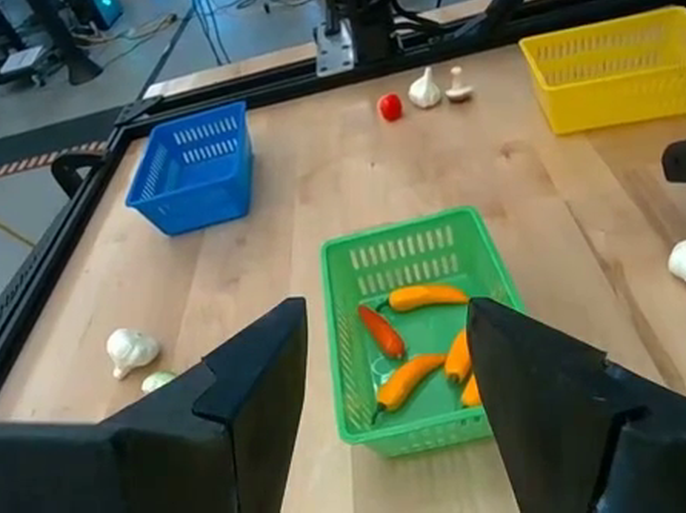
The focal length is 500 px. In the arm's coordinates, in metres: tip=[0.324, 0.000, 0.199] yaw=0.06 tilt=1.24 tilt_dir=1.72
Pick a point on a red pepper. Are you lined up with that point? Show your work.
Red pepper: at (389, 341)
Where the gripper would land if lowered vertically: below the picture
Error right in the picture: about -0.025 m
Error up in the picture: about 0.145 m
Picture right, in the arm's axes = (cos(yaw), sin(yaw)) = (cos(0.06), sin(0.06)) = (0.998, 0.060)
Picture up, in the arm's axes = (-sin(yaw), cos(yaw)) = (-0.060, 0.998)
Move = error right * picture right + error up * picture up = -0.025 * (0.998, 0.060) + 0.145 * (-0.060, 0.998) = (-0.034, 0.143) m
Target = tip + move = (0.324, 0.000) + (-0.034, 0.143) = (0.290, 0.143) m
Length of the move = sqrt((-0.034)^2 + 0.143^2) = 0.147 m
Lined up (within 0.02 m)? 0.147 >= 0.02, so no
